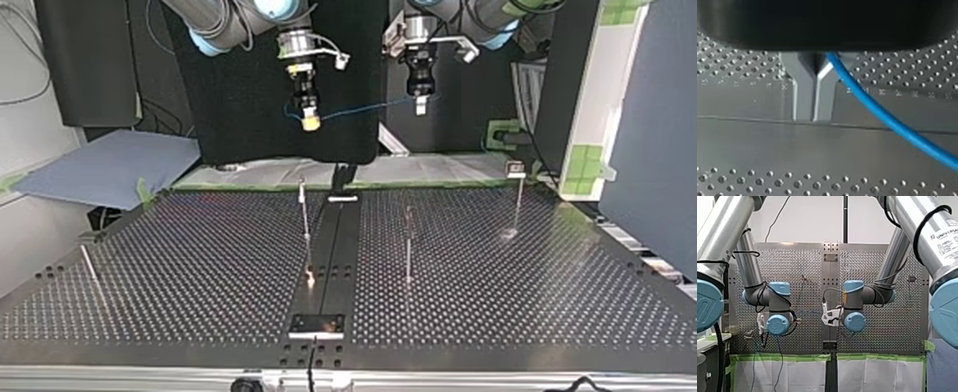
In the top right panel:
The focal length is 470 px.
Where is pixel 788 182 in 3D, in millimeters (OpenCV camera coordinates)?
(-40, 89, 491)

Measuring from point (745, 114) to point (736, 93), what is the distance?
0.04m

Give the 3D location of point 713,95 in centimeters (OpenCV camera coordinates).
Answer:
(-13.7, -0.4, 55.5)

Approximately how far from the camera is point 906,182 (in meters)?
0.51

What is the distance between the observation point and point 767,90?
56.8 centimetres

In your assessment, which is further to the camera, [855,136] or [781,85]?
[781,85]

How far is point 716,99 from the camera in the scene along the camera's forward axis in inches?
21.69

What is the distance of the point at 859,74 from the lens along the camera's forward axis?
0.60 m

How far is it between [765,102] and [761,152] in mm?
70

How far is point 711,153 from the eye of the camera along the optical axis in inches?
19.84

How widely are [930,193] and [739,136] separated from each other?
0.21 m

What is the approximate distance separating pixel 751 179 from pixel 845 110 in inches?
5.63

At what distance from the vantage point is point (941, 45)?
25.49 inches

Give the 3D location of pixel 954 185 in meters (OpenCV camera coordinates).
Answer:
(0.131, 0.092, 0.511)

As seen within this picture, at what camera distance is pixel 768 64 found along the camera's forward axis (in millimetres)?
596

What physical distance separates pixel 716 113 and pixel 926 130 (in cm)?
24.3

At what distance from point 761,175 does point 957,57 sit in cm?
30.7

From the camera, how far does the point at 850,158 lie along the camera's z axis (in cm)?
51.9

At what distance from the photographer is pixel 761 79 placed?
1.896ft
